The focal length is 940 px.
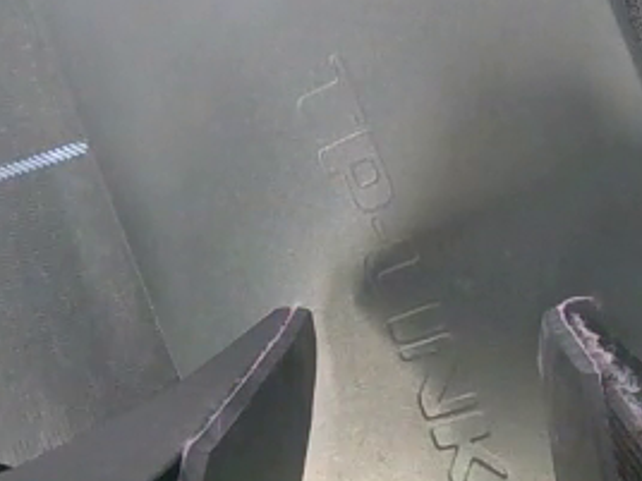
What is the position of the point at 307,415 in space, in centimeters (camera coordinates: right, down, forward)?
(-0.2, 2.7, 14.6)

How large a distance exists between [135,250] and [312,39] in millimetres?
54

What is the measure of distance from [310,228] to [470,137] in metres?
0.033

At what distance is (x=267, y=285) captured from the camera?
0.171 metres

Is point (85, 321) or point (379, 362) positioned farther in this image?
point (85, 321)

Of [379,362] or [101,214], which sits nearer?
[379,362]

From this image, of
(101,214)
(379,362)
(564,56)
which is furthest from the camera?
(101,214)

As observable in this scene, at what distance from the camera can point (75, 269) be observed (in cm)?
22.0

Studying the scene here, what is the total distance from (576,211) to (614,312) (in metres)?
0.017

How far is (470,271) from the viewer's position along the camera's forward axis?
0.505 ft

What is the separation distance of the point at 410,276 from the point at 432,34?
0.040 meters

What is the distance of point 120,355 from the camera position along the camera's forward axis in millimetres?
218

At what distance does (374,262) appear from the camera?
0.528 feet

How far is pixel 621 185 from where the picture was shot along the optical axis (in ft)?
0.463

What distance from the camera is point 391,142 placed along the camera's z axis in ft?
0.512

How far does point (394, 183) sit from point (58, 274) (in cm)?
9.8

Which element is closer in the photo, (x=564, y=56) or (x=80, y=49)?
(x=564, y=56)

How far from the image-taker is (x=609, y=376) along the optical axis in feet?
0.365

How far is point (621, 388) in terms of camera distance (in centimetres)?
10.7

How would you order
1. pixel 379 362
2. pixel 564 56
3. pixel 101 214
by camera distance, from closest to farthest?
1. pixel 564 56
2. pixel 379 362
3. pixel 101 214

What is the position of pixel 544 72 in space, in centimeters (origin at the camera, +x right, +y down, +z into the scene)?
(3.5, -2.6, 14.4)

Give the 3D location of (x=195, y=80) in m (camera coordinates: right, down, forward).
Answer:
(-0.022, -0.029, 0.170)
